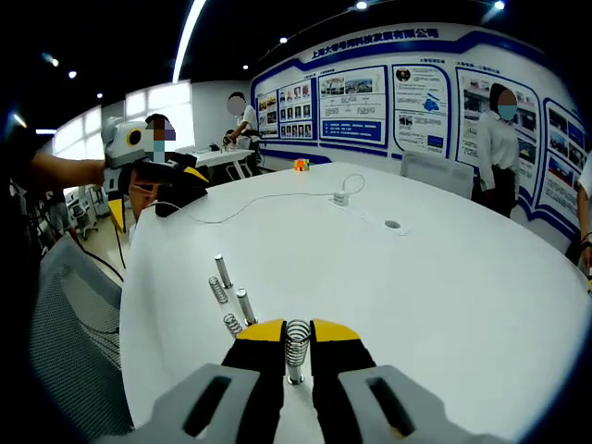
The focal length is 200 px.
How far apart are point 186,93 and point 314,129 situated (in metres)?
3.222

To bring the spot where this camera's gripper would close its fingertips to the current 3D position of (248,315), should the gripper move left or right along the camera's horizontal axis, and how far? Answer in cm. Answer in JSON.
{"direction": "left", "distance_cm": 6.5}

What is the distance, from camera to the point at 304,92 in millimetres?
2626

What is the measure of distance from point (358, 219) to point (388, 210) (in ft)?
0.412

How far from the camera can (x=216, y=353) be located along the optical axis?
17.8cm

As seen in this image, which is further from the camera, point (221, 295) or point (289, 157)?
point (289, 157)

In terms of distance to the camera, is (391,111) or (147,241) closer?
(147,241)

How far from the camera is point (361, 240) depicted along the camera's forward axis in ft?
1.271

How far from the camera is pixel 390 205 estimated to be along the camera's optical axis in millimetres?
548

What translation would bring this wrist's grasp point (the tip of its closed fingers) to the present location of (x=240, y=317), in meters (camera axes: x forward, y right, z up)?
(0.104, -0.082, -0.054)

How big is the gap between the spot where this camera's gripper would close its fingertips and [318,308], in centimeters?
12.7

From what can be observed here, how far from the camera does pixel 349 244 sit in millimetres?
373

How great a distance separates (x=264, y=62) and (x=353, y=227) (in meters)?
4.485

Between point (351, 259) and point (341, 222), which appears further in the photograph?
point (341, 222)

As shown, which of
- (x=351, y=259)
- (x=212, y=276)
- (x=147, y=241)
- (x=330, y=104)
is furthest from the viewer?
(x=330, y=104)

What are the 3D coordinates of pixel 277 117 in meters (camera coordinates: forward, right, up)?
(3.465, -0.429, 2.236)

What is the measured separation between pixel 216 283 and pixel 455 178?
1.093 m

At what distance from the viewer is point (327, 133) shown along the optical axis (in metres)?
2.636

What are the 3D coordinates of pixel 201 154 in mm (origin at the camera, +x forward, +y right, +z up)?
(2531, -1479, 1118)

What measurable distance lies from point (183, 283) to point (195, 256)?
0.078 m

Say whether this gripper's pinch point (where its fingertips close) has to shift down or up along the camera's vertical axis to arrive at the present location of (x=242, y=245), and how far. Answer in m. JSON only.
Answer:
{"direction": "up", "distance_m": 0.028}

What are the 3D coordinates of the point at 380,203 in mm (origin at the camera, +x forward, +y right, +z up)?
(567, 253, 81)

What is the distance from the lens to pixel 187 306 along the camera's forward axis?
237 mm

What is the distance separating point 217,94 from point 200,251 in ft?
16.036

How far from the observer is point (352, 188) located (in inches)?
27.66

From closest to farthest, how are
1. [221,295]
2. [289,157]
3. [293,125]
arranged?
[221,295] < [293,125] < [289,157]

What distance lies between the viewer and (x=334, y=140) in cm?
258.4
